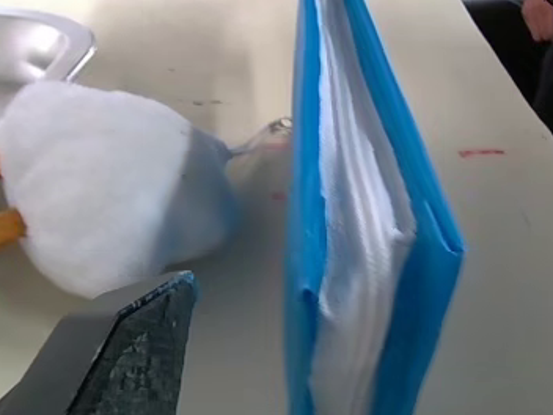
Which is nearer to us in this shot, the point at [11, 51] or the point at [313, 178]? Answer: the point at [313, 178]
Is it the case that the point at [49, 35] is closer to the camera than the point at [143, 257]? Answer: no
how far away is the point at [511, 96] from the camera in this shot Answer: 297 mm
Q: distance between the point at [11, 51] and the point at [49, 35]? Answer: 22 mm
